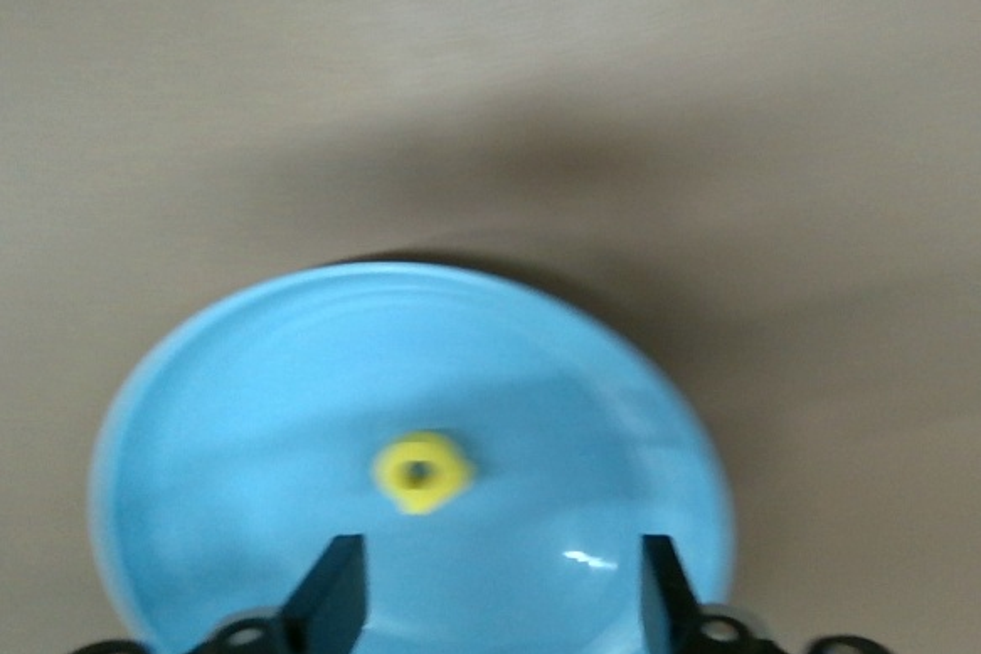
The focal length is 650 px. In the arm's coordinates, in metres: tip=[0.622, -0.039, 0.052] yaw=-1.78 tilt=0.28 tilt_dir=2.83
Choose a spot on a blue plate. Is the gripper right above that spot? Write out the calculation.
Blue plate: at (244, 436)
Where the gripper would land: (516, 451)
Error right in the picture ≈ -0.088 m
Error up in the picture ≈ 0.008 m
Picture right, in the arm's axes = (cos(yaw), sin(yaw)) = (cos(-1.78), sin(-1.78)) = (-0.208, -0.978)
Picture up, in the arm's axes = (-sin(yaw), cos(yaw)) = (0.978, -0.208)
Move = error right × picture right + error up × picture up = -0.088 × (-0.208, -0.978) + 0.008 × (0.978, -0.208) = (0.026, 0.084) m
Target = tip + move = (0.622, -0.039) + (0.026, 0.084) = (0.648, 0.045) m
Distance to move = √(0.026² + 0.084²) = 0.088 m
Lined up (within 0.02 m)? 0.088 ≥ 0.02, so no
